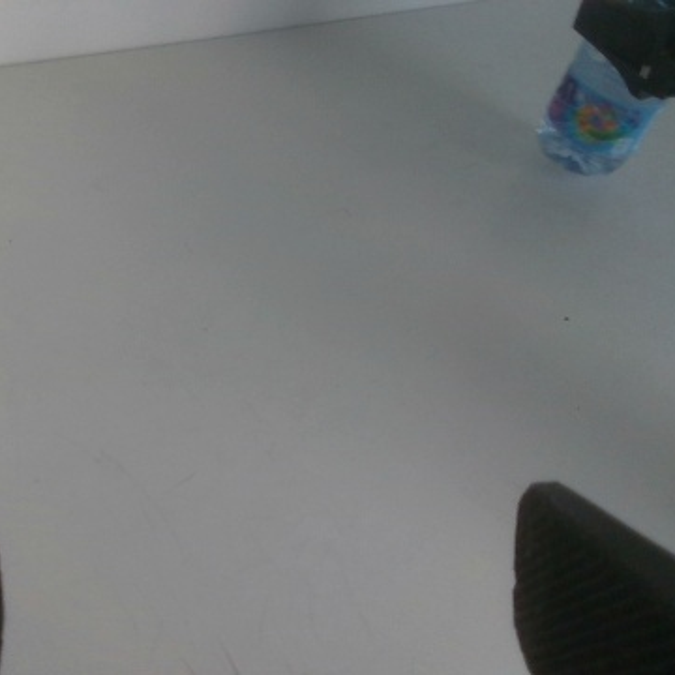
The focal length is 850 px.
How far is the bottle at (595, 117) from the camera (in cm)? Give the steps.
Actual size ≈ 6.5 cm
Edges: (555, 91), (639, 145)
Apparent size = √((639 − 555)² + (145 − 91)²) = 100 px
Depth = focal length × actual size ÷ apparent size = 850 × 6.5 ÷ 100 = 55.2 cm
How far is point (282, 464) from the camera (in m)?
0.426
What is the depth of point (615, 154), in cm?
58.0
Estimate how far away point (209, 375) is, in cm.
46.0
